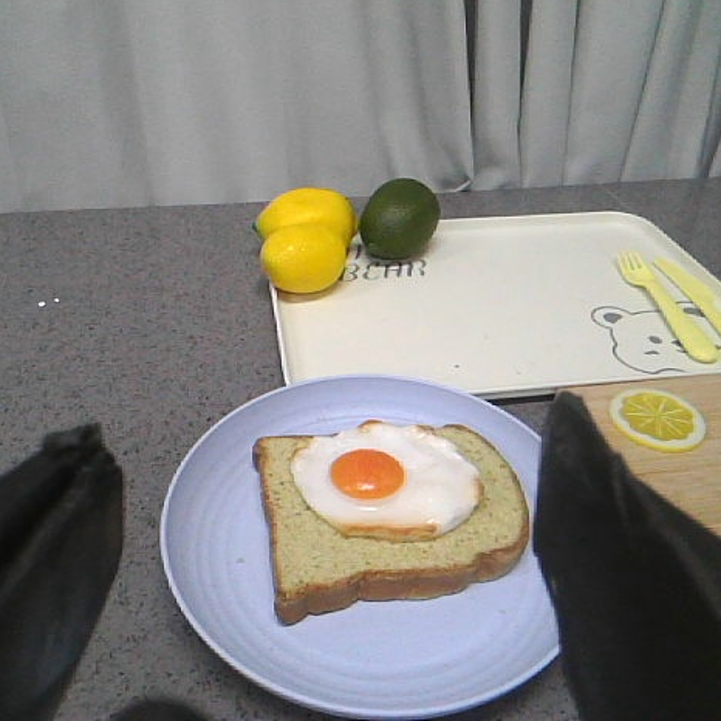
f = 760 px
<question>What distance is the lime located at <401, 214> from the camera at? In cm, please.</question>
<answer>The camera is 65.3 cm from the lime located at <401, 214>.</answer>
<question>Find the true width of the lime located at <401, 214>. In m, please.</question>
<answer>Something like 0.064 m.</answer>
